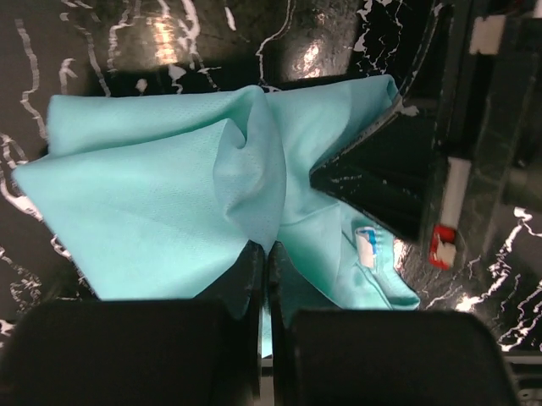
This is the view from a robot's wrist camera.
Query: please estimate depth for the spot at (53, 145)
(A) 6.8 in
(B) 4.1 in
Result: A
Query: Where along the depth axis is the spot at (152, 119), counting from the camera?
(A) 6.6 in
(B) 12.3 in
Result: A
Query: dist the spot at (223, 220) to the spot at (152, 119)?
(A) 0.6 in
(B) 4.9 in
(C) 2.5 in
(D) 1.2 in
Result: C
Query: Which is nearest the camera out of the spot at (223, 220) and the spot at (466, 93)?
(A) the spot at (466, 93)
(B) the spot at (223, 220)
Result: A
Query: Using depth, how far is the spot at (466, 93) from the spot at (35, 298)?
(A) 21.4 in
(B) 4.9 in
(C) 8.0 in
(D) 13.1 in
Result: D
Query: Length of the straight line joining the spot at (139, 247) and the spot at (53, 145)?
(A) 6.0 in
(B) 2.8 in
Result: B
